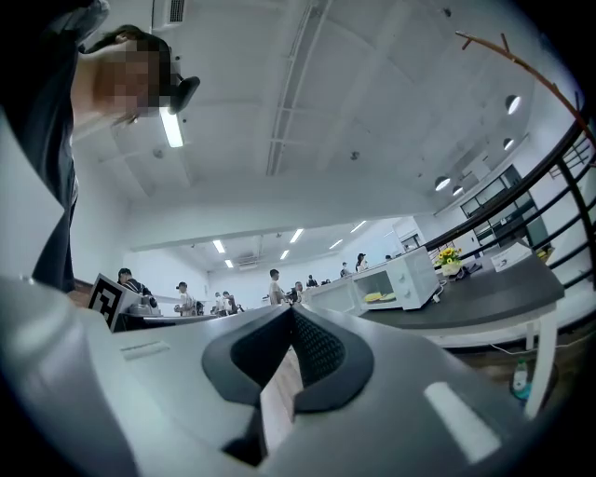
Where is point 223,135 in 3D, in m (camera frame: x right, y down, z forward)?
(-1.143, -1.639, 1.862)

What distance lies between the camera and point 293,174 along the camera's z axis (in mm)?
3069

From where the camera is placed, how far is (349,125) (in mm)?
2281

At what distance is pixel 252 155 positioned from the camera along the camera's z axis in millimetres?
2388

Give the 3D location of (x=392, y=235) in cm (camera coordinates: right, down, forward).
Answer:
(400.7, -5.0, 509.3)

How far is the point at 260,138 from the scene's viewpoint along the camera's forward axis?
2.047m

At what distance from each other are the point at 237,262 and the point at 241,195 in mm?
4233

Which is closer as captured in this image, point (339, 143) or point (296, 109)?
point (296, 109)

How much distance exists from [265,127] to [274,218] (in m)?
1.574

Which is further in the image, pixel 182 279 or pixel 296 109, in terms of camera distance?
pixel 182 279

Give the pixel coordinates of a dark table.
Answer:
(494, 301)

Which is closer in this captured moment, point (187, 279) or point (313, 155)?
point (313, 155)

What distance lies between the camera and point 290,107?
5.632ft

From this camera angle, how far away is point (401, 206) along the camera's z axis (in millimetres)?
3742

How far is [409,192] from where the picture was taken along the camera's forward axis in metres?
4.185

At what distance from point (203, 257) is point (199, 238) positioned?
12.293ft

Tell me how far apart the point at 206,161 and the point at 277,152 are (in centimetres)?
132.5

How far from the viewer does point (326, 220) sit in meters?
2.839
